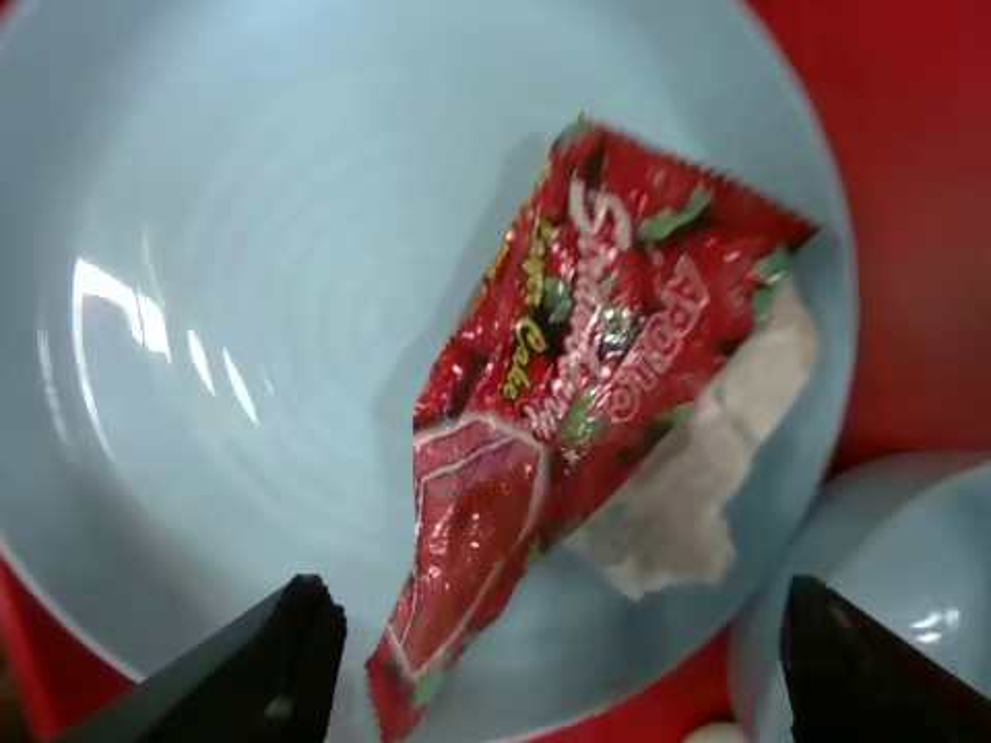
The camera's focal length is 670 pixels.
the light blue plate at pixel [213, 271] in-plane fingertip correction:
Left: 0.08 m / up: 0.03 m
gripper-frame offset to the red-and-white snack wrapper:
Right: 0.00 m / up: 0.01 m / forward: 0.04 m
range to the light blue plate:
0.15 m
